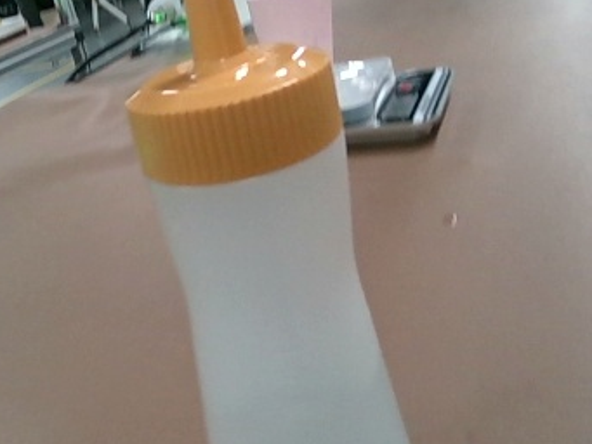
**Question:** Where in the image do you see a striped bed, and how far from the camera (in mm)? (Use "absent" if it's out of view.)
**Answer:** absent

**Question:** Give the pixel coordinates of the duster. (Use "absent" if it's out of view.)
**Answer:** absent

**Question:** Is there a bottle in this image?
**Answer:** Yes

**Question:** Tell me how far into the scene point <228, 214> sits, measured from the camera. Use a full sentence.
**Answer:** Point <228, 214> lies at roughly 155 mm from the camera.

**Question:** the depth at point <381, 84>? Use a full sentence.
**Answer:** The depth of point <381, 84> is 596 mm.

